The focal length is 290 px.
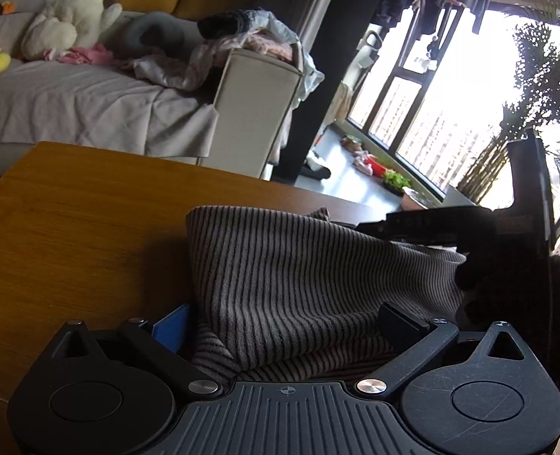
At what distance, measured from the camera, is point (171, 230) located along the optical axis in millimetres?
204

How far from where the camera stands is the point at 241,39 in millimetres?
731

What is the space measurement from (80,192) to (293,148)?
4.562ft

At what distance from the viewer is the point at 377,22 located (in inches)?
88.02

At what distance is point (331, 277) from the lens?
166 mm

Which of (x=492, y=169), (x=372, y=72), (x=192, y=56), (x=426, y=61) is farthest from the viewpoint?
(x=372, y=72)

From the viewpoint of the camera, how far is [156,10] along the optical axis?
104.2cm

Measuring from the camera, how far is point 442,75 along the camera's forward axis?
2.265 meters

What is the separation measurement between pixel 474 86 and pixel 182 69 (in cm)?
244.9

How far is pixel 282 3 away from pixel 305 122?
2.282 feet

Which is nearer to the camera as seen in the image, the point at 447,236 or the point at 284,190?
the point at 447,236

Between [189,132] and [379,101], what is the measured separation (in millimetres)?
3171

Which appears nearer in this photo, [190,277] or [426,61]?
[190,277]

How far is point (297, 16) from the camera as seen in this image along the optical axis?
1010 mm

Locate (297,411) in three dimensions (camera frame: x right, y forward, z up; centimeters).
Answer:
(0.4, 5.3, -4.0)

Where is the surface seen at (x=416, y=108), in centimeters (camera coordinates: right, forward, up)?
(143.9, 261.3, 127.9)

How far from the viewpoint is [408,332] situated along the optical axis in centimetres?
10.1
